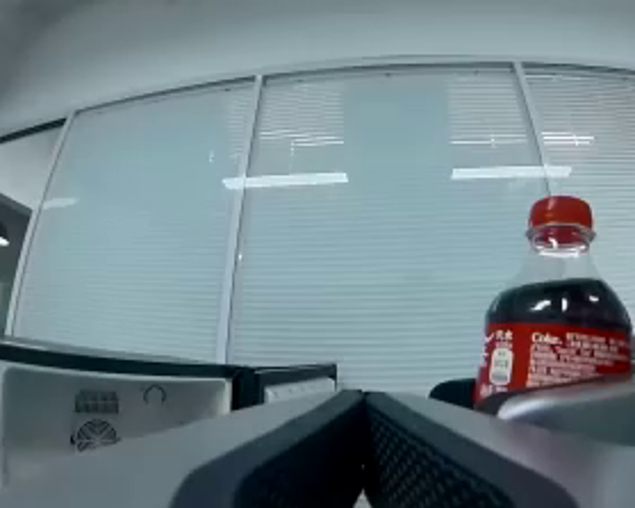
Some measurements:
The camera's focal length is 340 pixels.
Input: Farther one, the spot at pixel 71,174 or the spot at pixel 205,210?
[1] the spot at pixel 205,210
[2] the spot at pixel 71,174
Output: 2
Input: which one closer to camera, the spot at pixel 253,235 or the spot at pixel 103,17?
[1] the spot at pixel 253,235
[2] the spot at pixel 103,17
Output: 1
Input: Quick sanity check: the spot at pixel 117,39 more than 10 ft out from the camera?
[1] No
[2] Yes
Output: 1
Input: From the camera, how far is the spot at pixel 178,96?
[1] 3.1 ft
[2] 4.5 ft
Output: 2
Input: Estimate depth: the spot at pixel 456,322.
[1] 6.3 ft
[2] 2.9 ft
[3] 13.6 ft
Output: 2
